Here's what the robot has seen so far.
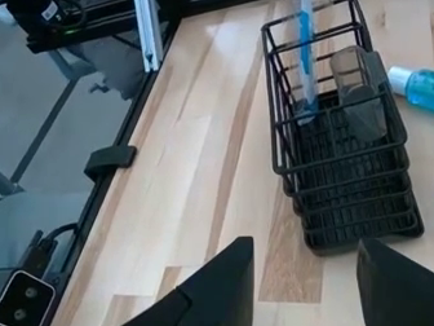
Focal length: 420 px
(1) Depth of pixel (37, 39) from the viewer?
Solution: 71.1cm
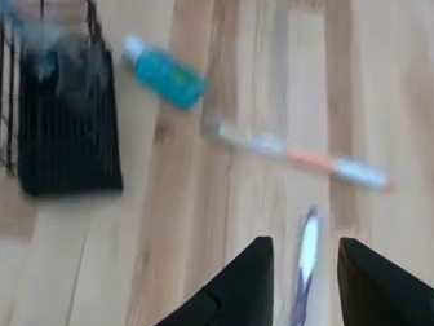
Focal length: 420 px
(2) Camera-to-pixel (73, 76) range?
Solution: 33.5cm
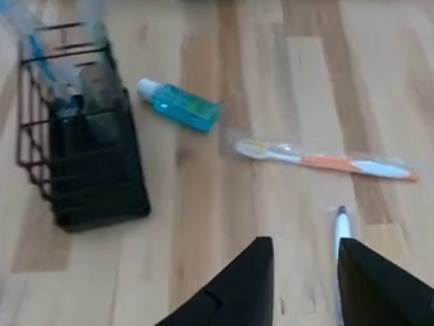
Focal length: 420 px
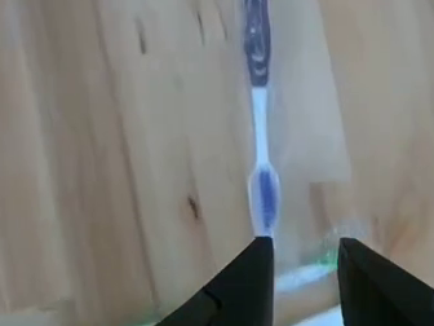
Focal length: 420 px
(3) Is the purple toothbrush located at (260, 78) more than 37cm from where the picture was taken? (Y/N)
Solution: N
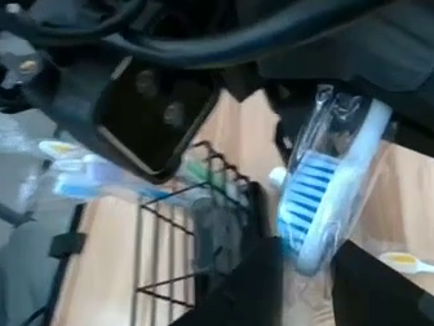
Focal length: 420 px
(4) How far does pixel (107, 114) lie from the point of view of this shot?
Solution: 12.4cm
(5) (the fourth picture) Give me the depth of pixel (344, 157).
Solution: 18.5cm
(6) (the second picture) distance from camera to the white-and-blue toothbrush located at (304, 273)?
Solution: 36.8cm
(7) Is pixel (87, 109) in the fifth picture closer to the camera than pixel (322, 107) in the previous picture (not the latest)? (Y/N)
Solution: Y
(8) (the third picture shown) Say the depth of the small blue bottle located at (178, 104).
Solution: 44.7cm
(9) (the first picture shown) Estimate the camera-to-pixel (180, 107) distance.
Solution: 48.0cm
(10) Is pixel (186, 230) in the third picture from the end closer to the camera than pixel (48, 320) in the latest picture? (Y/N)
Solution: Y
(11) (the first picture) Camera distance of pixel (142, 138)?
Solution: 47.2cm
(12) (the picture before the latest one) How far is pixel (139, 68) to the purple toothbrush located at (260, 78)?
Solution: 5.3cm
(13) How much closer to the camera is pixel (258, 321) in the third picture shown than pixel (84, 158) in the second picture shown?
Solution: 31.5cm
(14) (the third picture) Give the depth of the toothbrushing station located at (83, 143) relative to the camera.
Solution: 42.8cm
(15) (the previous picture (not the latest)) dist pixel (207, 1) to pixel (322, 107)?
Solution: 7.0cm
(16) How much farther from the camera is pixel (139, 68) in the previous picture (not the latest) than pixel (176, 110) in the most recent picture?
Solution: 4.6cm
